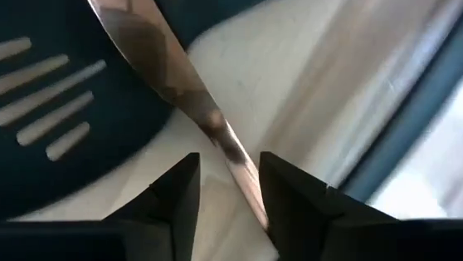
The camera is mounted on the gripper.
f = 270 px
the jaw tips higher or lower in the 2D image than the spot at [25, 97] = lower
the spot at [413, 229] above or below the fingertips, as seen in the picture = below
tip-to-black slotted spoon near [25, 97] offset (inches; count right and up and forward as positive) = [-3.1, 1.1, 0.1]
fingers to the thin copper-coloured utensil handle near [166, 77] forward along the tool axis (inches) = 0.5
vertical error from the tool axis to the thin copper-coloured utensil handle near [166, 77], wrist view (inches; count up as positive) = 1.3
